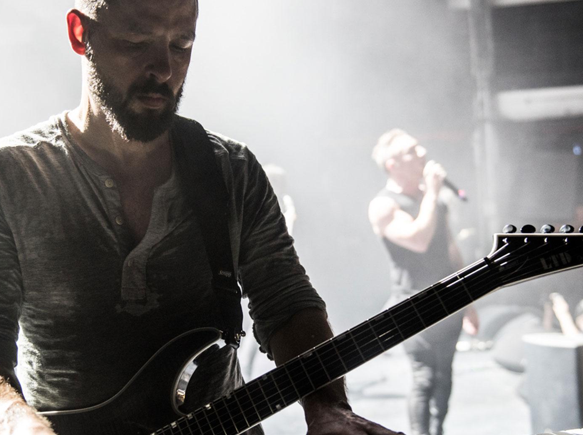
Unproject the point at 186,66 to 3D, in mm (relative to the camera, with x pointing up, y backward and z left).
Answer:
(404, -1949, 281)

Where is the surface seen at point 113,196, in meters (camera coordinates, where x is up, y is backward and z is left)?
(0.06, -1.95, 0.48)

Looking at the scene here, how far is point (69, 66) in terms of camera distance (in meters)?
6.15

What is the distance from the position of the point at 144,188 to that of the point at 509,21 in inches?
346

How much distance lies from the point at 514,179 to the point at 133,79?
7.35m

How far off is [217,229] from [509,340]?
5.99 meters

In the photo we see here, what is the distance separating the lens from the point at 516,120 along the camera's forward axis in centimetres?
901

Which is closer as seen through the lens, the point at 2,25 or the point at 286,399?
the point at 286,399

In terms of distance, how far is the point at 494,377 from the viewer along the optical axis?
7.66 metres

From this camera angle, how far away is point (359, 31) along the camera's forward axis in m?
7.97

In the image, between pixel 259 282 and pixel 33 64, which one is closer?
pixel 259 282

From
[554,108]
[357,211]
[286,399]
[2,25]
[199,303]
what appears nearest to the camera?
[286,399]

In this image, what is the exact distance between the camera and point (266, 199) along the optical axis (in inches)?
84.4

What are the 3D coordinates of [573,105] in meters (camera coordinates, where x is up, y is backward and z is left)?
(1.41, -9.30, -3.55)

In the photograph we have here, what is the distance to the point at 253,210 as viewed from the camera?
6.95ft

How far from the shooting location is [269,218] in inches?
83.1

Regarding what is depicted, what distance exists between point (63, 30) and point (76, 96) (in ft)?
1.80

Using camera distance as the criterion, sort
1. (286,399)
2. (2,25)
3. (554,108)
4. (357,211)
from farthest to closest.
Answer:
1. (554,108)
2. (357,211)
3. (2,25)
4. (286,399)

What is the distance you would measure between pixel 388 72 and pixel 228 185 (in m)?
6.45

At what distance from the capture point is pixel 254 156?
2214 mm

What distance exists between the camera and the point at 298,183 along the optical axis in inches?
305

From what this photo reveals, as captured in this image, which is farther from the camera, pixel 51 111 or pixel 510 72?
pixel 510 72

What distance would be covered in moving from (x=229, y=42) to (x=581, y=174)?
464cm
